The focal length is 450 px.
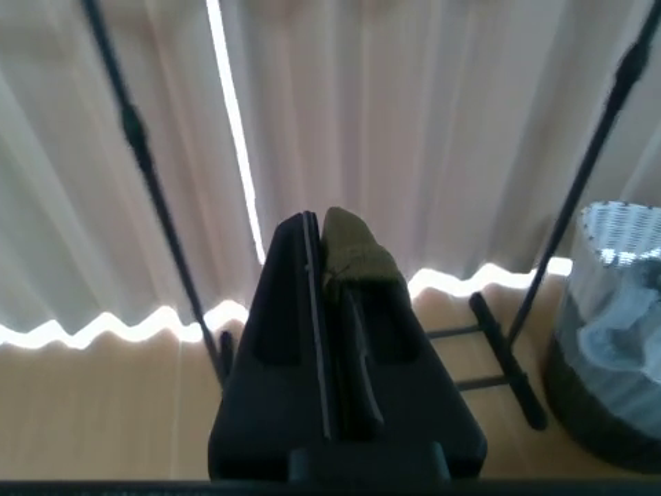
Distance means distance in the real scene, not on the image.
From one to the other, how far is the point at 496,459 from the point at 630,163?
79.9 centimetres

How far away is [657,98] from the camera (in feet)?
3.54

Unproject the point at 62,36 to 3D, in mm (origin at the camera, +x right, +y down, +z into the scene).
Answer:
(-476, -377, 757)

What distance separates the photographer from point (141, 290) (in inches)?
49.68

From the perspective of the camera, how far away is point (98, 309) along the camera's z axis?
4.340 ft

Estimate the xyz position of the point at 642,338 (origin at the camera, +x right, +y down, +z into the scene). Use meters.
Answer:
(0.485, 0.142, 0.756)

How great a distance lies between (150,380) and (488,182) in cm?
103.2

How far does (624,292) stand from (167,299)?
108.9 cm

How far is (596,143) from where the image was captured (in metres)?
0.79

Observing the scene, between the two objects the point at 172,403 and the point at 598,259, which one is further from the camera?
the point at 172,403

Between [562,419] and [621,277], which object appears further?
[562,419]

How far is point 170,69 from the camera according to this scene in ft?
2.81

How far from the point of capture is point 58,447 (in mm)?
1084

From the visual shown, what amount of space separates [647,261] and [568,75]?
0.47 m

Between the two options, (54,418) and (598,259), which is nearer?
(598,259)

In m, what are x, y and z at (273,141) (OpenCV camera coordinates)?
(-0.127, -0.235, 0.984)

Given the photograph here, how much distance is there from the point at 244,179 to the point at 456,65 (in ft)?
1.66

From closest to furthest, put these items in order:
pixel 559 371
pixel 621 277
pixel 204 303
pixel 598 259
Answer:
pixel 621 277
pixel 598 259
pixel 559 371
pixel 204 303

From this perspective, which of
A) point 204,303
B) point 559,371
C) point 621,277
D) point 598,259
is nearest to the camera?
point 621,277

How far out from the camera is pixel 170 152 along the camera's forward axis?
98.1 cm

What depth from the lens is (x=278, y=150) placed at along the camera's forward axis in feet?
3.30

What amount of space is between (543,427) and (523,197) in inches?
22.26

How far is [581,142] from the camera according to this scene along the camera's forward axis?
1120 millimetres
